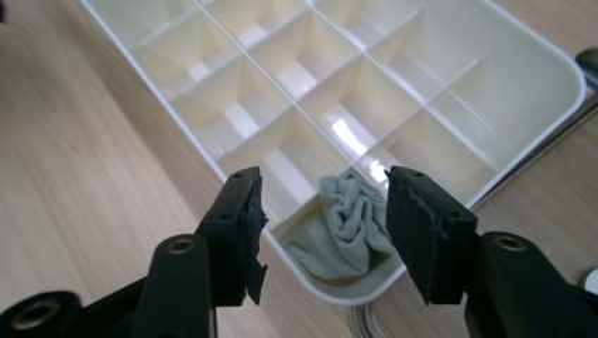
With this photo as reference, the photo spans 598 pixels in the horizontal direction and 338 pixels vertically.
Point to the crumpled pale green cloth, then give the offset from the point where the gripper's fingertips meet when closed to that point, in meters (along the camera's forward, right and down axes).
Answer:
[342, 227], offset (0.057, 0.015, 0.026)

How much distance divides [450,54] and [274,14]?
0.529ft

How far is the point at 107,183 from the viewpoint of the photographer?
0.25m

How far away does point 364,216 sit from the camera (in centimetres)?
17.2

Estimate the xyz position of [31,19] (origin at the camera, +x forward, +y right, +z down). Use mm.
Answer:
(308, -269, -151)

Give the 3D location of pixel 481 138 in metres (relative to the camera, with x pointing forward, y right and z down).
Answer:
(0.240, 0.144, -0.024)

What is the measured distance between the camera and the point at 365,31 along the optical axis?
281mm

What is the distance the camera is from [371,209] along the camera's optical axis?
0.572 feet

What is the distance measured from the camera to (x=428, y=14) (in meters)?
0.24

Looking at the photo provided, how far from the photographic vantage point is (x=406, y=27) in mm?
241

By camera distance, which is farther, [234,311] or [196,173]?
[196,173]

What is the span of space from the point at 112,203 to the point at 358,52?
0.22m

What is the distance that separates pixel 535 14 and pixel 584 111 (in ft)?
0.34

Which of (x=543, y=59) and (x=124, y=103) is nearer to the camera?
(x=543, y=59)

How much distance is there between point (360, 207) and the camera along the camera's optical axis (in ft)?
0.56

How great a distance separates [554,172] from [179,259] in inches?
10.92

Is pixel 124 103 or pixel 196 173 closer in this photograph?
pixel 196 173

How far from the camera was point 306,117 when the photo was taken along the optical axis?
8.10 inches
